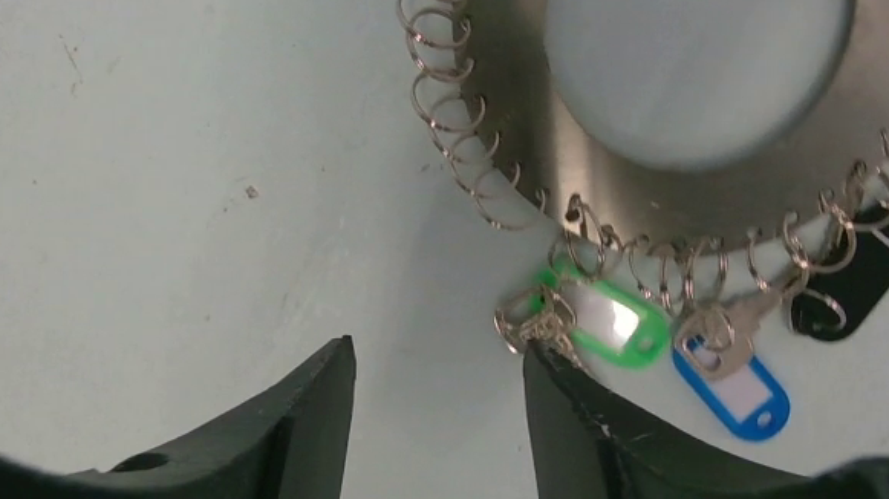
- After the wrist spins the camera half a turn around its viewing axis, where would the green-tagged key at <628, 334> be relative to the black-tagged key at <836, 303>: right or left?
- right
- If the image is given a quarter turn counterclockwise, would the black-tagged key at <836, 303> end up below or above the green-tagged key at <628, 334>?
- above
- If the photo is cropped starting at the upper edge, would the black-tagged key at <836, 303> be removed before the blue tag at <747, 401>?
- yes
